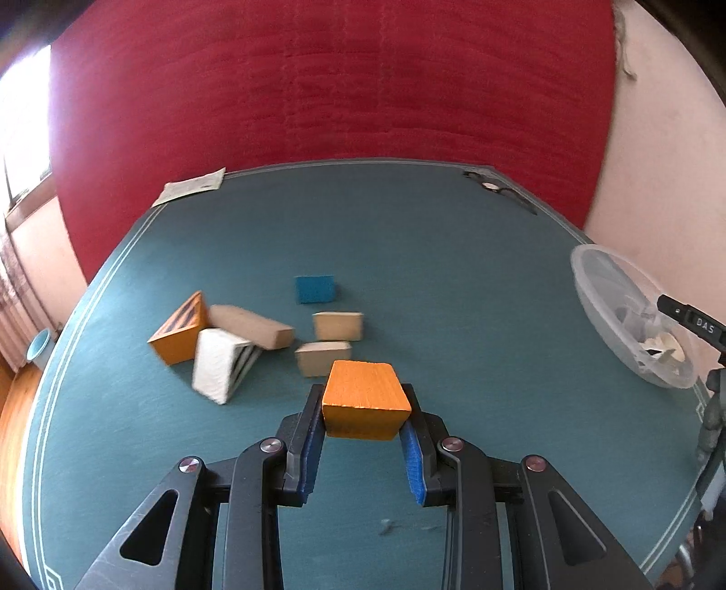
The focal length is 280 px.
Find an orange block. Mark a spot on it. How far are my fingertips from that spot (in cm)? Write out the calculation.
Where the fingertips would meet: pixel (363, 392), depth ≈ 13.1 cm
Orange block: pixel (364, 403), depth ≈ 9.0 cm
Forward = object depth - fingertip depth = 9.0 - 13.1 = -4.1 cm
Right of the fingertips ≈ 0.0 cm
Down from the fingertips ≈ -0.7 cm
Straight-line distance = √(forward² + right² + down²) = √((-4.1)² + 0.0² + (-0.7)²) = 4.2 cm
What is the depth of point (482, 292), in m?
0.236
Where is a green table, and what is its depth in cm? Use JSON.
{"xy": [453, 282], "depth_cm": 24.4}
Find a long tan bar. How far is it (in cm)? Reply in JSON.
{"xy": [252, 326], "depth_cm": 16.6}
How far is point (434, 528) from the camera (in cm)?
10.9
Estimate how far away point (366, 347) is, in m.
0.190
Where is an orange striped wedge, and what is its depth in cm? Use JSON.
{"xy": [179, 333], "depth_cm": 15.4}
